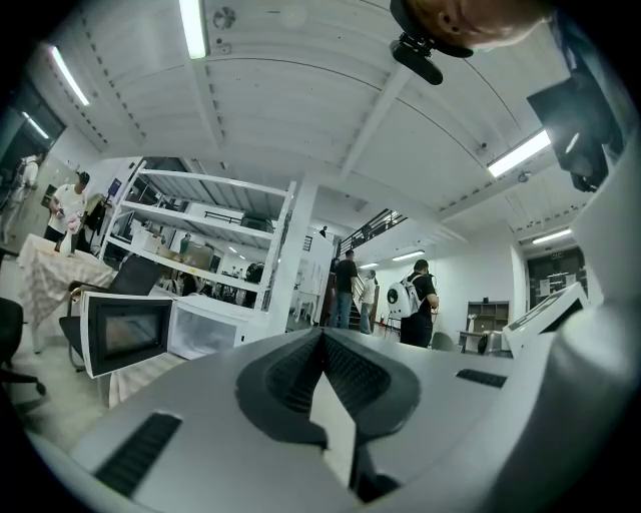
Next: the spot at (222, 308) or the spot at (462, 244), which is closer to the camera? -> The spot at (222, 308).
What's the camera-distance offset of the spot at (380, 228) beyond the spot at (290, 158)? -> 2.86 m.
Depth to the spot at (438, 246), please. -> 3.45 m.
